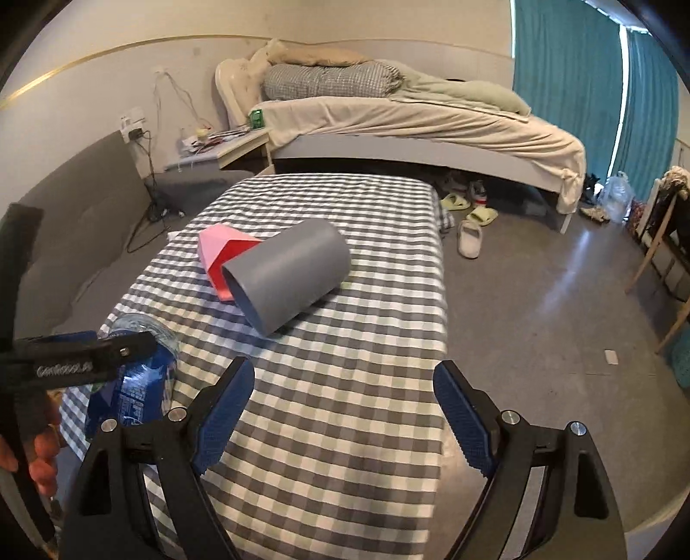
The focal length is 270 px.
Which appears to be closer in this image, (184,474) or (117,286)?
(184,474)

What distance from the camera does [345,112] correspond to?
46.15 inches

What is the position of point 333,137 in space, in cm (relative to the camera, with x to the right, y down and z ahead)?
(-5.9, -80.4, 124.6)

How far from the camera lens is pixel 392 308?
9.49 inches

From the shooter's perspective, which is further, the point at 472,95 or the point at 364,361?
the point at 472,95

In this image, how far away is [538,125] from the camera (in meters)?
0.915

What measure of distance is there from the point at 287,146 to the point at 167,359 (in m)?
1.479

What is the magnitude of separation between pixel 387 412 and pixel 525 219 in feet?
5.431

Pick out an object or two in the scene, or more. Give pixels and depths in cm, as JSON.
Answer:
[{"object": "plain grey cylindrical cup", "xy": [287, 276], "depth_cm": 19.8}, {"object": "grey-and-white checked tablecloth", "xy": [345, 430], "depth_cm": 16.4}, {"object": "floor", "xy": [517, 266], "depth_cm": 102.9}]

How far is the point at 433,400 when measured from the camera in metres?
0.175

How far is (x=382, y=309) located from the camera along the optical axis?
0.793 feet

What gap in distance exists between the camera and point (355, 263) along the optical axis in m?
0.289

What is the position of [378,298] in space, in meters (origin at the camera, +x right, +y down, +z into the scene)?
(0.032, 0.009, 0.251)

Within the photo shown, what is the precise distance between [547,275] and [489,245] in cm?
33.2

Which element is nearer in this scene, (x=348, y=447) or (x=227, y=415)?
(x=227, y=415)

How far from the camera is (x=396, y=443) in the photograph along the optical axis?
0.509ft

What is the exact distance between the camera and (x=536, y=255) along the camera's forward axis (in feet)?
3.524

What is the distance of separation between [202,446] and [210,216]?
42.2 cm
